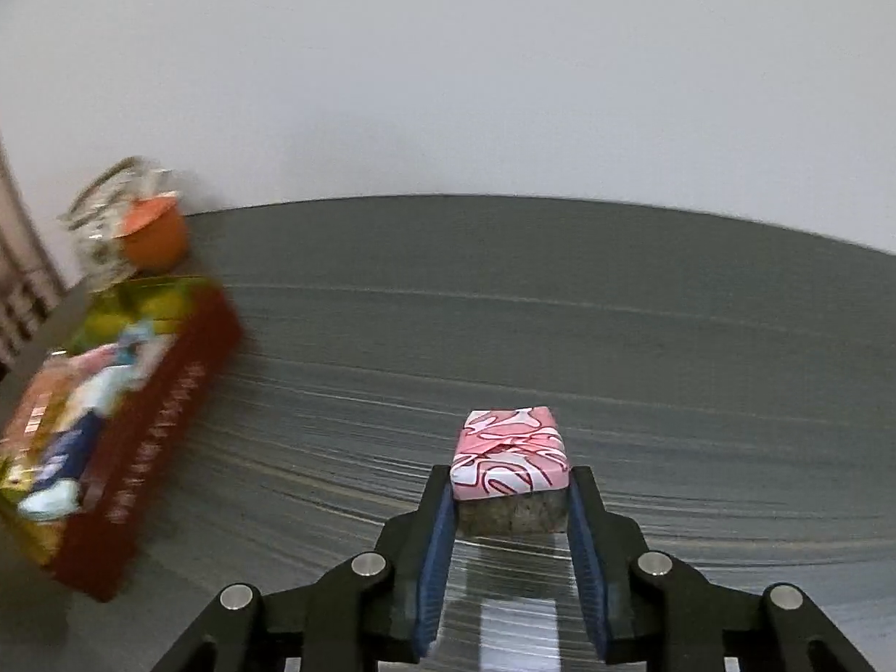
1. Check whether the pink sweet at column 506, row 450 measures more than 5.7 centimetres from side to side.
no
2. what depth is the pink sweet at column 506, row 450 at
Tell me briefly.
In camera coordinates, the pink sweet at column 506, row 450 has a depth of 11.6 centimetres.
